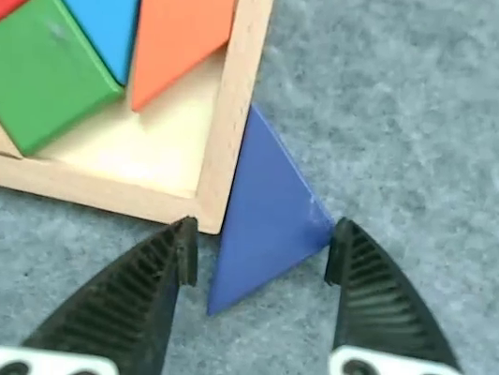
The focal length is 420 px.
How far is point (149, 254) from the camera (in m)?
0.105
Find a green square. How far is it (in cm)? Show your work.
Location: (34, 66)
Endpoints: (2, 20), (73, 123)
Size in the image = √((73 - 2)² + (123 - 20)²) = 125 px
Physical size ≈ 3.5 cm
Depth = focal length × physical size / size in the image = 420 × 3.5 / 125 = 11.8 cm
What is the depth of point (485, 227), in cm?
13.1
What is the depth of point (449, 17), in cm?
12.3
